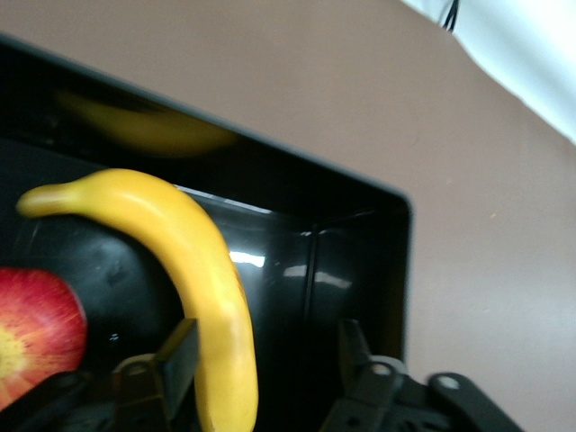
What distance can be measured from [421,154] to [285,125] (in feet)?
0.61

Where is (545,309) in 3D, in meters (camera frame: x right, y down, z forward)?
(0.387, 0.135, 0.524)

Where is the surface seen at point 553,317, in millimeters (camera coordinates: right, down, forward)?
(408, 151, 536)

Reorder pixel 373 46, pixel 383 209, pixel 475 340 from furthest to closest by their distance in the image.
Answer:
pixel 475 340
pixel 373 46
pixel 383 209

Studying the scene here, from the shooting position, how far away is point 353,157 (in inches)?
13.69

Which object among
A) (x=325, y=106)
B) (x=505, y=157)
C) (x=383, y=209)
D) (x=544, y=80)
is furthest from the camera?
(x=544, y=80)

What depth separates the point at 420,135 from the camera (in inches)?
16.18

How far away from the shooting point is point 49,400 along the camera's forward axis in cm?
9.8

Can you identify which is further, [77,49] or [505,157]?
[505,157]

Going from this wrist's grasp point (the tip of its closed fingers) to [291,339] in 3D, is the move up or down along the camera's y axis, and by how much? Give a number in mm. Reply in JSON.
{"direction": "down", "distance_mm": 34}

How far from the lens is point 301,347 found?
0.28 metres

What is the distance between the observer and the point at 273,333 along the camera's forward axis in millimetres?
273

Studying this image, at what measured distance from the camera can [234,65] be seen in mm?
288

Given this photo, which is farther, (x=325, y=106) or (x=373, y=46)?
(x=373, y=46)

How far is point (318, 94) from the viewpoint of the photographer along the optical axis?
0.33 m

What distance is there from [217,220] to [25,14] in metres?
0.17

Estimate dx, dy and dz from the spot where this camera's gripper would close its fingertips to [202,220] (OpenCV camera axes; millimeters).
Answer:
(-41, -62, 38)

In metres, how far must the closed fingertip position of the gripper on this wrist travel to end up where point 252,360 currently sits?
0.04

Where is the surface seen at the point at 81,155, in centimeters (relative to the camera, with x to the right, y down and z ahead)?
(-12.9, -4.0, 21.3)

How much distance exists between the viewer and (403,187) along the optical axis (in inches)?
15.07

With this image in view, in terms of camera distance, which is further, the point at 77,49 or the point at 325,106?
the point at 325,106

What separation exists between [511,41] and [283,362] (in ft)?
1.94

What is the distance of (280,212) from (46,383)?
0.20 m

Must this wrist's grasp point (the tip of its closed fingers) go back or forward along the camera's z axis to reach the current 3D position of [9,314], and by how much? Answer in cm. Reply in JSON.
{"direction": "back", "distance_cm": 2.1}

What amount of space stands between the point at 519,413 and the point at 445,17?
1.757ft

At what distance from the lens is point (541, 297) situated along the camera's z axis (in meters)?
0.52

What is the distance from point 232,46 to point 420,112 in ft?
0.79
